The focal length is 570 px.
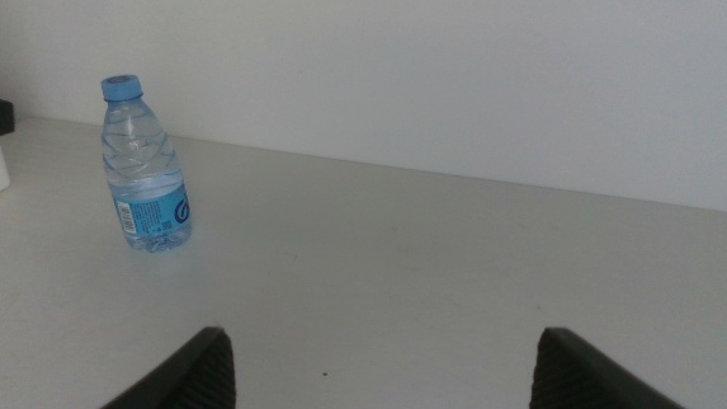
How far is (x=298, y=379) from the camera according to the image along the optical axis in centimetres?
41.2

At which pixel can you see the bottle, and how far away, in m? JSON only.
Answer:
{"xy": [146, 161], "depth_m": 0.515}

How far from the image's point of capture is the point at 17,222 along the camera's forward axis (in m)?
0.612

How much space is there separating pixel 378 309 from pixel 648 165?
1.117 ft

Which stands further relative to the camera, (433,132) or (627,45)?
(433,132)

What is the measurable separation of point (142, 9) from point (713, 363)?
70.1cm

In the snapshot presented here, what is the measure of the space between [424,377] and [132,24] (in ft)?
1.906

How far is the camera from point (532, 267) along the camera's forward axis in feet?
1.758

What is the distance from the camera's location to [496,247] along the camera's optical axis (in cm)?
56.7

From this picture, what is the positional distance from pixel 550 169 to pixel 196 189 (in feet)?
1.346

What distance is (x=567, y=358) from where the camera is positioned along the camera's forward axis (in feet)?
0.329

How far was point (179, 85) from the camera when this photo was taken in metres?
0.756

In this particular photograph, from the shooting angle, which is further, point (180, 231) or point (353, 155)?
point (353, 155)

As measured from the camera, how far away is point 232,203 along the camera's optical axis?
0.649 metres

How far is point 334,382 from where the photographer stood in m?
0.410

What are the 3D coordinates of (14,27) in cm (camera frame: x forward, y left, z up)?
(79.1, 48.5, 24.6)

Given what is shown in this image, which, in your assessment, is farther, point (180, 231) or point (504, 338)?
point (180, 231)

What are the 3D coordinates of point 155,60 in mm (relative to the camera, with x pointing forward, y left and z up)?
(746, 271, 188)
